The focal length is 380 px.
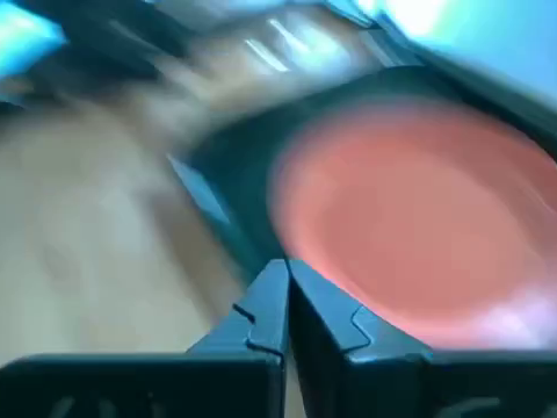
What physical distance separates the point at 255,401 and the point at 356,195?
0.35m

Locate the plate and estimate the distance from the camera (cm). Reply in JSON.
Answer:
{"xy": [421, 221], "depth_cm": 35.0}

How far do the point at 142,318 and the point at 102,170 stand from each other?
7.81 inches

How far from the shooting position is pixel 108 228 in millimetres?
370

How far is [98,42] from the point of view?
0.51 m

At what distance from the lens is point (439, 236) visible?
13.32 inches

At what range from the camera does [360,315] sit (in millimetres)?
72

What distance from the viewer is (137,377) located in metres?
0.03

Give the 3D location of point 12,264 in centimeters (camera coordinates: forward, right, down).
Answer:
(34.7, -26.0, 5.4)

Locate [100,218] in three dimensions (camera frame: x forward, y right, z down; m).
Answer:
(0.377, -0.184, 0.010)

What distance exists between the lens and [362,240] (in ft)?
1.11

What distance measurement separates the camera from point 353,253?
13.01 inches

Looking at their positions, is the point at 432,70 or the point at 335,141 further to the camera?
the point at 432,70

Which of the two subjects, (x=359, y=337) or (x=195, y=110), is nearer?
(x=359, y=337)

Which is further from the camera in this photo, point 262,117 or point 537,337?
point 262,117

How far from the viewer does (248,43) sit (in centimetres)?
57.0

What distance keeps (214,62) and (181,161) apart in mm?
204

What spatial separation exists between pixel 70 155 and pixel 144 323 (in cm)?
25.3
